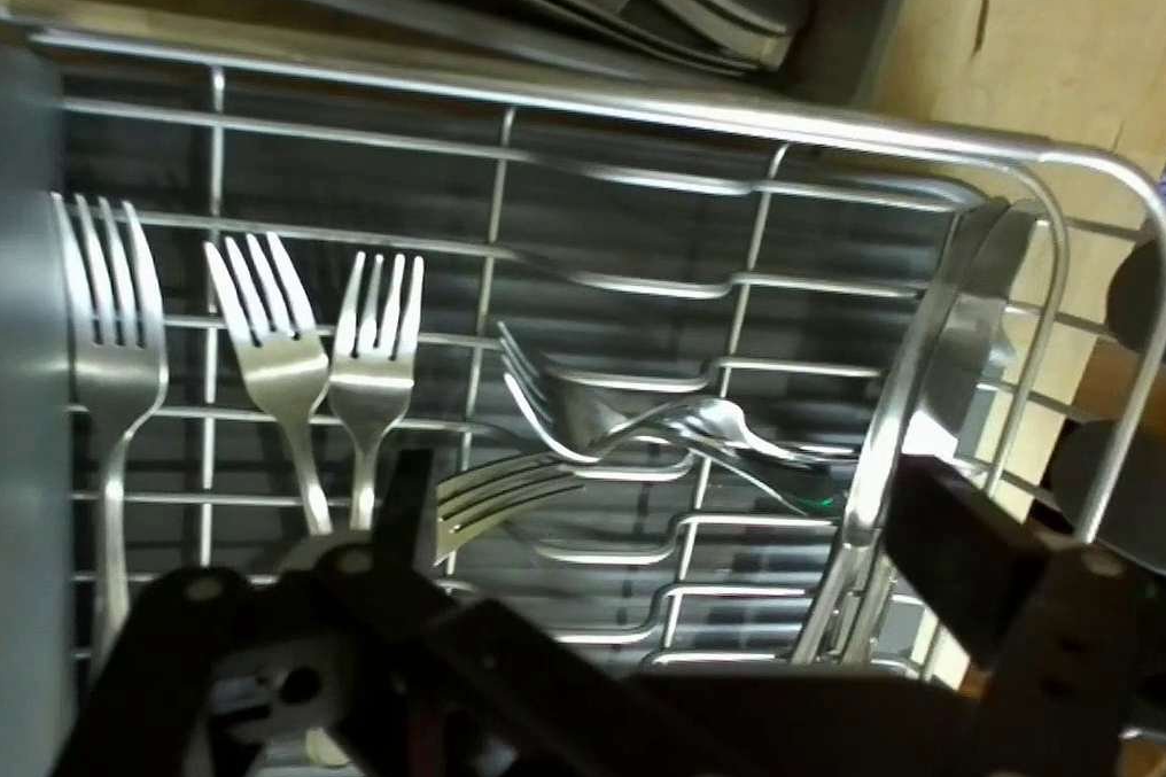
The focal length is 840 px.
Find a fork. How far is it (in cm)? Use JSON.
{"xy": [281, 356], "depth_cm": 27.3}
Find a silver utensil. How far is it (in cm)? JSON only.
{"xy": [373, 356], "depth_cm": 28.0}
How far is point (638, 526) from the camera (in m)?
0.327
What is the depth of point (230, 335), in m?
0.267
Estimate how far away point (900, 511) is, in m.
0.155
